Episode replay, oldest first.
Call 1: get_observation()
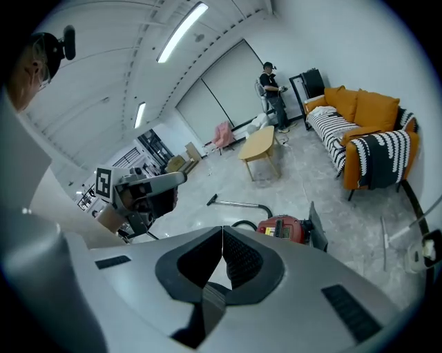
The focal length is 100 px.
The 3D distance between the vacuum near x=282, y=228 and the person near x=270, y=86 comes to 2.71 m.
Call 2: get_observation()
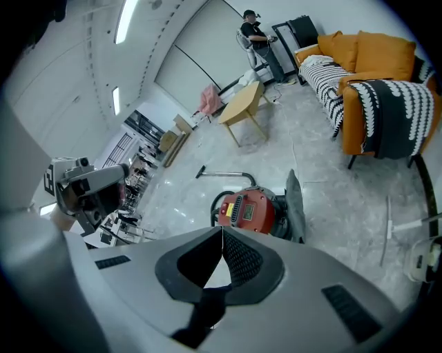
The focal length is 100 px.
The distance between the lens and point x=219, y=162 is 1.55 m.
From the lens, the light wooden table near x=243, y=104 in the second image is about 0.96 m away.
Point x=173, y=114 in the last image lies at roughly 4.00 m from the camera.
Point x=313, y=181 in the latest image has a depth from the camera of 0.61 m.
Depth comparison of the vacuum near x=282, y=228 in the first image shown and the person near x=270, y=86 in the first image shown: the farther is the person.
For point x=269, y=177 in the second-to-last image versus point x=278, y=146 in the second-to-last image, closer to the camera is point x=269, y=177 in the second-to-last image.
